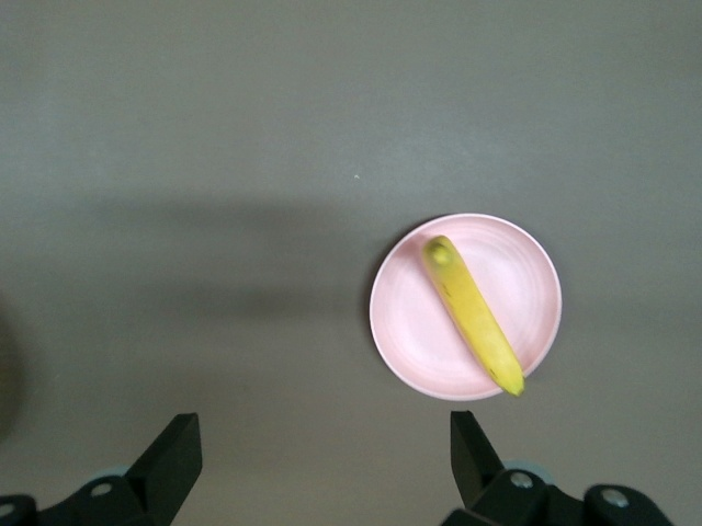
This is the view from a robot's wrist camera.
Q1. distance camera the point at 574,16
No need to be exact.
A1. 0.41 m, roughly.

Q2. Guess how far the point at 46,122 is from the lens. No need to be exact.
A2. Estimated at 0.41 m.

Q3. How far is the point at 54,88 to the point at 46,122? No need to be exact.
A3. 0.03 m

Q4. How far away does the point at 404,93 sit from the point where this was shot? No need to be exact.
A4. About 0.42 m from the camera.

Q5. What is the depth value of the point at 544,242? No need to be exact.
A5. Its depth is about 0.44 m.

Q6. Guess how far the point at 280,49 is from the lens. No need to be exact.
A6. It's about 0.41 m away.

